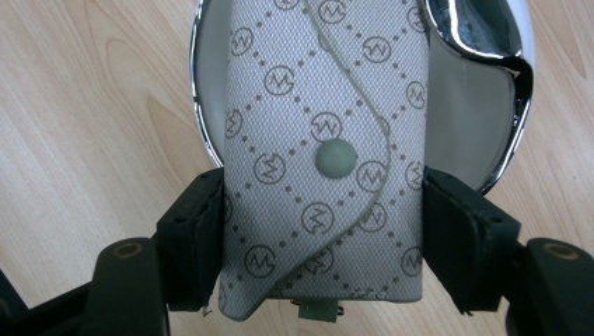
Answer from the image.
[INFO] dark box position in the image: No dark box in this image
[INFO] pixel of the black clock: Black clock not visible
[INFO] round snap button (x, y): x=325, y=150
